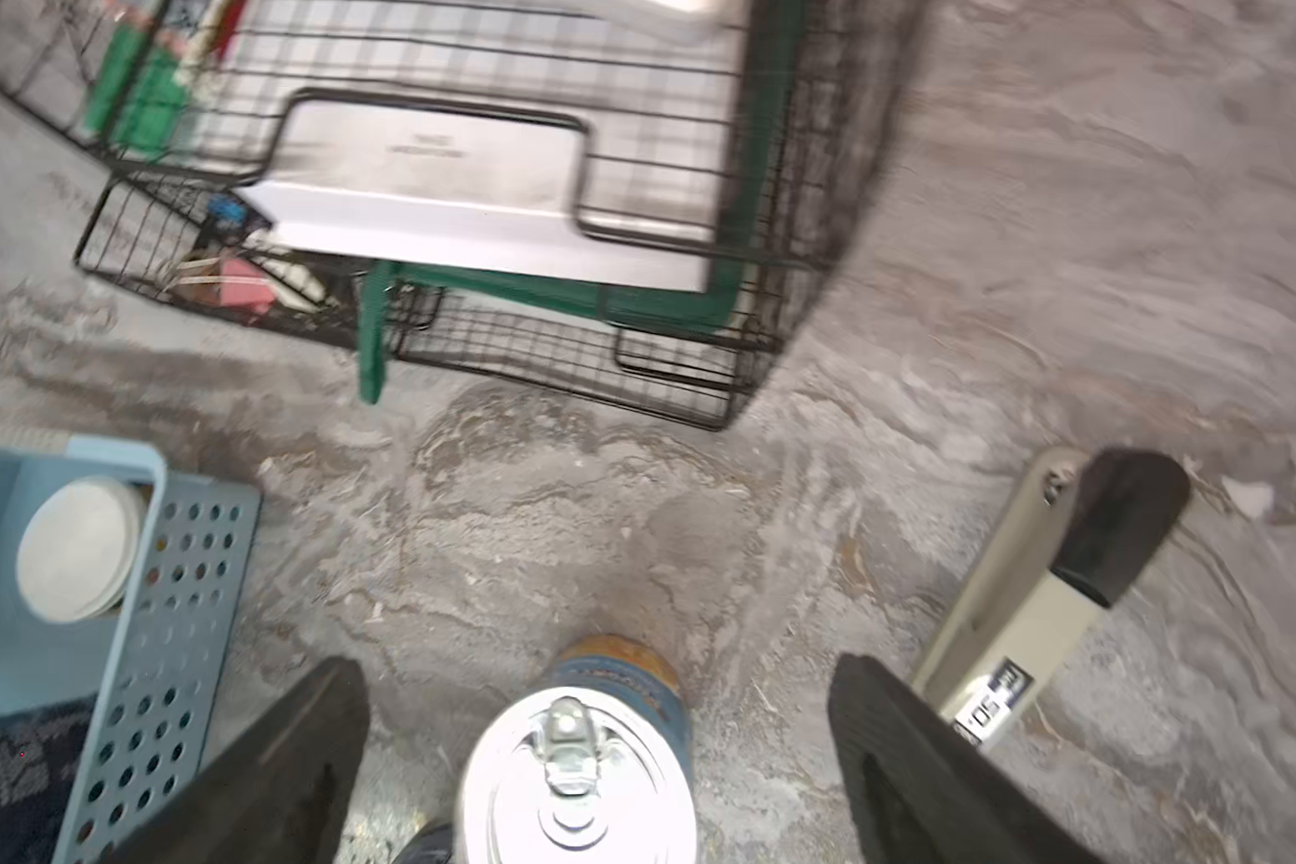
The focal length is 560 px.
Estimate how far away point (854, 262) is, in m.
0.34
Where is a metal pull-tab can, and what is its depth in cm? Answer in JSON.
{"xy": [577, 778], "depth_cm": 20.0}
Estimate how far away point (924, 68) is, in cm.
36.6
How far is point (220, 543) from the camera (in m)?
0.33
